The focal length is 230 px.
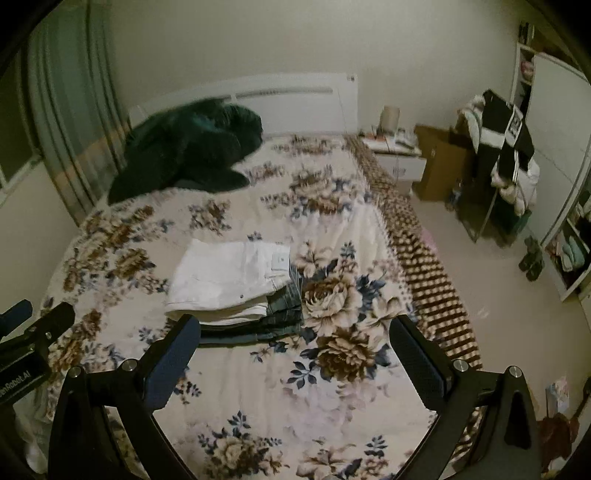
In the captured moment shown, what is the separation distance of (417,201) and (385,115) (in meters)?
0.70

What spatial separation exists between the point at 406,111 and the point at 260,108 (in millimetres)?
1057

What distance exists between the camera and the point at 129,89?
3.351 ft

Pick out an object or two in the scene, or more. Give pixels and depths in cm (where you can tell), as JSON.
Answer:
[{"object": "white pants", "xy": [229, 281]}, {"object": "nightstand", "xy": [395, 154], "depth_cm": 120.0}]

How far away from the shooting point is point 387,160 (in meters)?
1.21

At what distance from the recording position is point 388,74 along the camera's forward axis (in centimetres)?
111.4

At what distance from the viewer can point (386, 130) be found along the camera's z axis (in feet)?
4.45

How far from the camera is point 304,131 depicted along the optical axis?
1379 millimetres

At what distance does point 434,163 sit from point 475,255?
27.30 inches

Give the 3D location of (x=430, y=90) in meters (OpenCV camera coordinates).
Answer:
(1.051, -1.198, 1.159)

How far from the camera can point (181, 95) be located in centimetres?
111.7

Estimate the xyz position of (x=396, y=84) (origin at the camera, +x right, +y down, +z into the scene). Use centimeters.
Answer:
(74.5, -116.2, 116.4)

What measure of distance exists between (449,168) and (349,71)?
37.81 inches

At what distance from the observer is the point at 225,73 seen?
109.1 cm

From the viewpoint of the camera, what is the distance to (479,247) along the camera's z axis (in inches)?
47.98
